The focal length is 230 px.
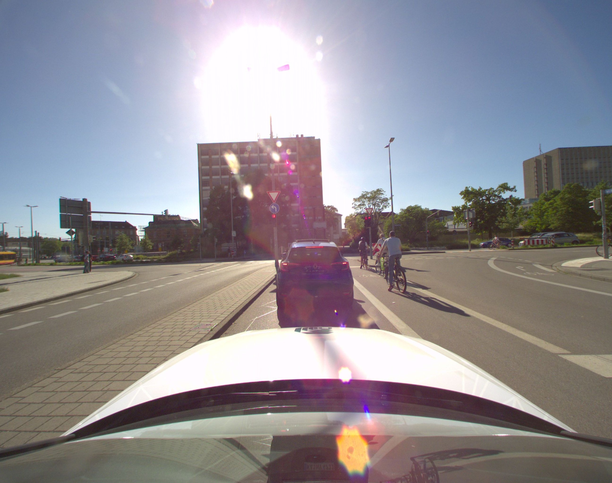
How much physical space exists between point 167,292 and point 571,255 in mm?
21017

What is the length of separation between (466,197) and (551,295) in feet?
164

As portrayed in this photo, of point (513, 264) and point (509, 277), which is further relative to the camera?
point (513, 264)

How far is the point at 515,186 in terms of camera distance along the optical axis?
43.0 meters

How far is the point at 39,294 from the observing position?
28.8 feet

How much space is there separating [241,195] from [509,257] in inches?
1904

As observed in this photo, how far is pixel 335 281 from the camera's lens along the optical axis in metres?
4.97

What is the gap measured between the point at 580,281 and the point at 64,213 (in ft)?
101

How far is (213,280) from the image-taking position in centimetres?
1016

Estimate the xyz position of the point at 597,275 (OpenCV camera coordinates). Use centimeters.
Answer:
(1013, 122, 808)

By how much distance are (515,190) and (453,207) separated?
10.3m

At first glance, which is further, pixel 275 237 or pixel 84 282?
pixel 275 237

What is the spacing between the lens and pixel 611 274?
315 inches

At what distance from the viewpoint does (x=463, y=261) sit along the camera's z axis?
14.1 metres

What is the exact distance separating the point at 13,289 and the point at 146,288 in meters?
8.33

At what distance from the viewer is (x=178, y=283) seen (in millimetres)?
9910

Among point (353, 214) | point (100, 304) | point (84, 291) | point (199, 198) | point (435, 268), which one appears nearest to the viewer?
point (100, 304)

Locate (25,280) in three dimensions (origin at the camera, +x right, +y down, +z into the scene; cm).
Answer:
(-1891, 265, 1519)

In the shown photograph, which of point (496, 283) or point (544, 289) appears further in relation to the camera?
point (496, 283)

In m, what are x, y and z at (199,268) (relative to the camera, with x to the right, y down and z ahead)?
(-8.21, 2.10, 16.97)

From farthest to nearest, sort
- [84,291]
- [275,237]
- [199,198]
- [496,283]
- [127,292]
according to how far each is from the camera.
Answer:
[199,198], [275,237], [84,291], [127,292], [496,283]

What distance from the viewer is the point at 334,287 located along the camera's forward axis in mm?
4936

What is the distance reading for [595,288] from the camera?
21.8 ft
